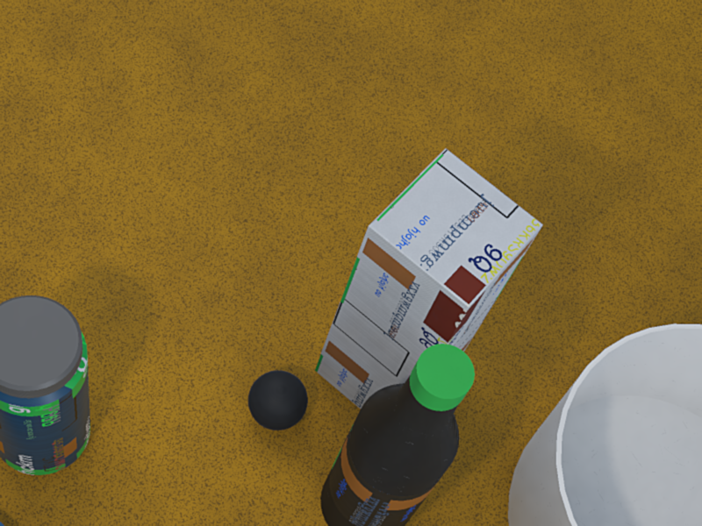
How far into the scene is the ball at column 277, row 400, counting from the camera (centimetres)? Tell me briefly. -> 82.5 centimetres, roughly.
Please report the distance between the lens and the bottle at column 399, row 444. (in centimetres) Tell me briefly. -> About 68.8 centimetres from the camera.
100 centimetres: is the box at column 424, row 277 farther than that from the camera? (Y/N) -> N
What's the distance from my viewpoint to pixel column 458, row 16 (centimetres)? Answer in a sentence. -> It's about 104.4 centimetres away.
how much farther is pixel column 149, row 334 compared to the jar at column 42, row 386
(in centimetres) Tell me briefly. -> Close to 18.3 centimetres.
